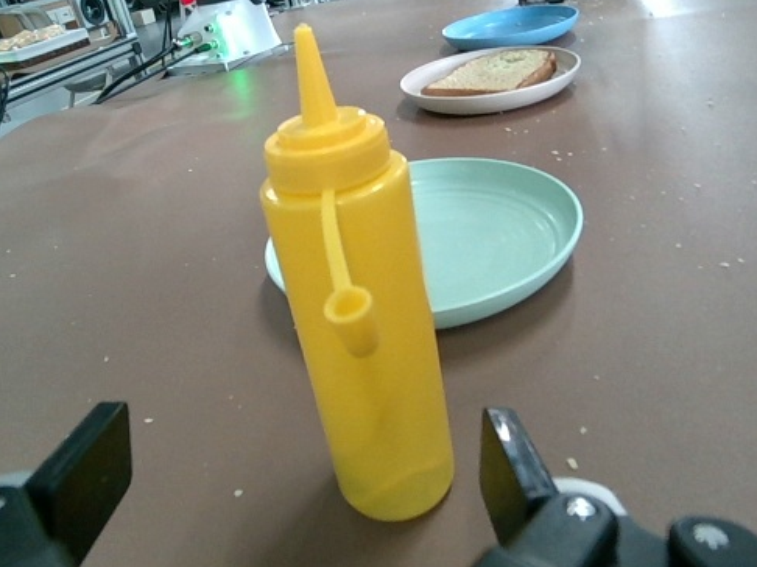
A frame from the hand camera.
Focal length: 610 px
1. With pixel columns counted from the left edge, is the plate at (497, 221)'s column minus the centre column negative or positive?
Positive.
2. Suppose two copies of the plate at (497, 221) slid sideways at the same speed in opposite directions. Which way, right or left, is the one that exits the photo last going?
Left.
